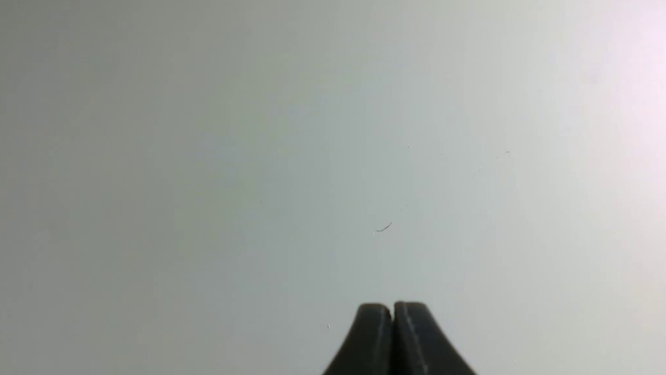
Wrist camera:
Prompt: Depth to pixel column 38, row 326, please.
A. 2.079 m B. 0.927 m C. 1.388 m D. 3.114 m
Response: B. 0.927 m

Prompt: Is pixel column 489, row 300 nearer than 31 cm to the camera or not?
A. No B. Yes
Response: A. No

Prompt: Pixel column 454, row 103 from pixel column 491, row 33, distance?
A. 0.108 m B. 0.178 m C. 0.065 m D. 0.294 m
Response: A. 0.108 m

